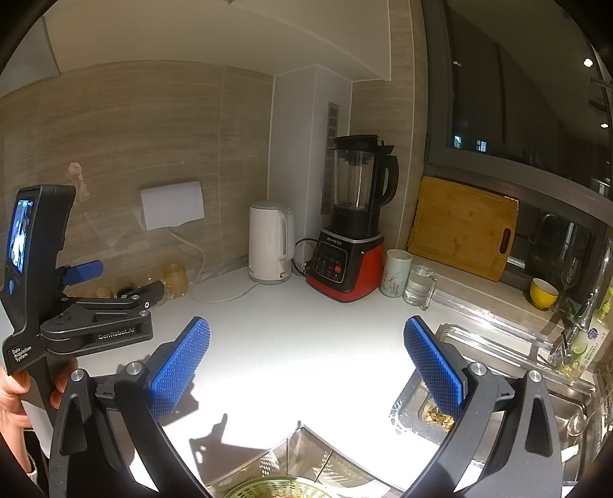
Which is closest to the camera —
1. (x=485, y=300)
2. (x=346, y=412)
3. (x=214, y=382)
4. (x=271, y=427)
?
(x=271, y=427)

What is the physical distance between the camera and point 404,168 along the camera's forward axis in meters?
0.676

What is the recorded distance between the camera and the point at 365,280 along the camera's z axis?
0.691m

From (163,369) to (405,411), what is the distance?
0.450 meters

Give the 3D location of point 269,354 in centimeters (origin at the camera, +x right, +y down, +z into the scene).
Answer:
(-7.8, 22.5, 48.5)

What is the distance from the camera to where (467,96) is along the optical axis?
1.822 ft

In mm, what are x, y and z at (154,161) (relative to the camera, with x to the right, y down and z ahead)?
(-422, -256, 529)

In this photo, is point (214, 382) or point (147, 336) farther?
point (214, 382)

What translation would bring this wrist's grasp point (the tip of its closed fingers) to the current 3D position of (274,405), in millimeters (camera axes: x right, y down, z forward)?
(-57, 242, 235)

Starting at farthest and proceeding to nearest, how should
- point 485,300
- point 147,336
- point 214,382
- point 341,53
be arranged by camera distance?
point 485,300, point 341,53, point 214,382, point 147,336

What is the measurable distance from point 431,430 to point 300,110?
899 millimetres

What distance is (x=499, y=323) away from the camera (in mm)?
534

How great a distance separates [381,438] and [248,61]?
988 mm

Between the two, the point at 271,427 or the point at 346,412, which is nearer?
the point at 271,427

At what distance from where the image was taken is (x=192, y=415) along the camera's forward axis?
312 mm

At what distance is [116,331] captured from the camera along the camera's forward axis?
0.371ft

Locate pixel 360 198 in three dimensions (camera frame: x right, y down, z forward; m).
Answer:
(0.153, -0.149, 0.631)

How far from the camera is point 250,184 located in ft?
2.616

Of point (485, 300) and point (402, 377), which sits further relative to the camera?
point (485, 300)

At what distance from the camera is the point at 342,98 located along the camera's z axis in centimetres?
69.6

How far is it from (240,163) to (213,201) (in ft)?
0.513

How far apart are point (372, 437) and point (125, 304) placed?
40.7 cm

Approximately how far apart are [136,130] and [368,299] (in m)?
0.851

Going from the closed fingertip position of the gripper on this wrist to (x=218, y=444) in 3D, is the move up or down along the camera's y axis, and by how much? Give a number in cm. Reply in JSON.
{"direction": "down", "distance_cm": 27.6}

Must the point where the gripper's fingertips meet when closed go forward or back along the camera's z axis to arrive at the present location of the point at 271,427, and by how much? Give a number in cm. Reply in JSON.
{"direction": "forward", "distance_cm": 18.9}

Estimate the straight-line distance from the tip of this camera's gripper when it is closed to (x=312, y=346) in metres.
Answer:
0.430

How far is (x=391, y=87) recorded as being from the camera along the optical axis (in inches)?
24.05
